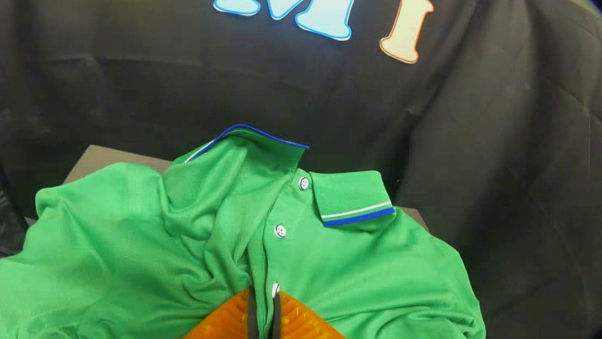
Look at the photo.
the point at (x=235, y=40) z distance from camera (cm) ... 58.4
the point at (x=425, y=298) z distance from camera (cm) ... 17.3
the point at (x=373, y=96) z distance from camera (cm) ... 79.0
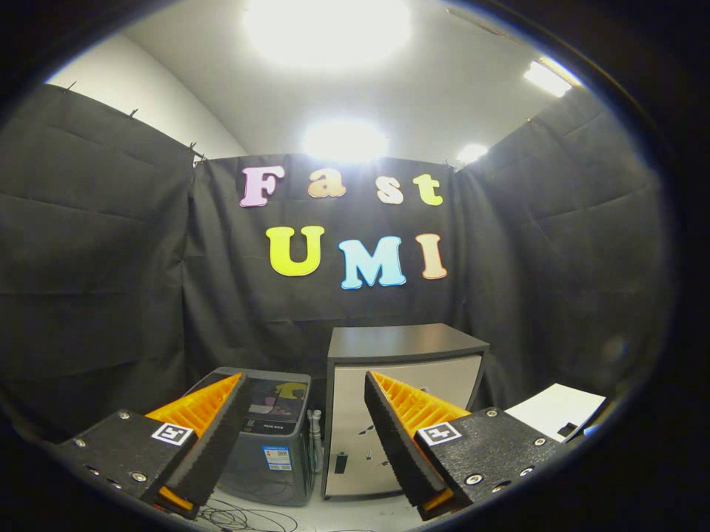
the point at (x=225, y=322) z distance from camera (cm) ... 91.1
the point at (x=217, y=334) z distance from camera (cm) ... 88.5
the point at (x=389, y=103) z distance from camera (cm) ... 183.9
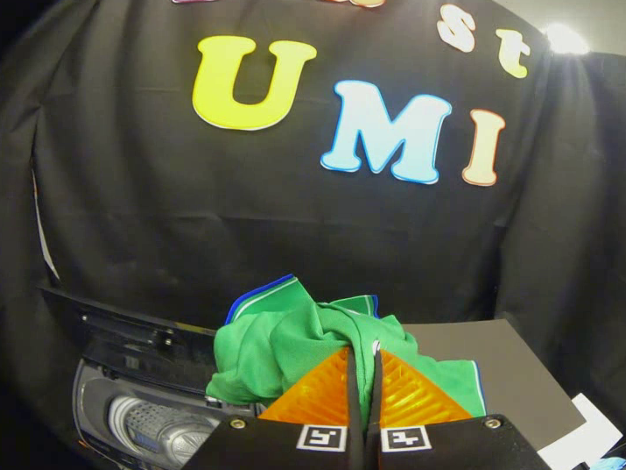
the point at (x=283, y=25) z distance from camera (cm) ... 60.5
the point at (x=410, y=275) z distance from camera (cm) ... 97.6
the point at (x=375, y=252) z distance from camera (cm) ... 92.2
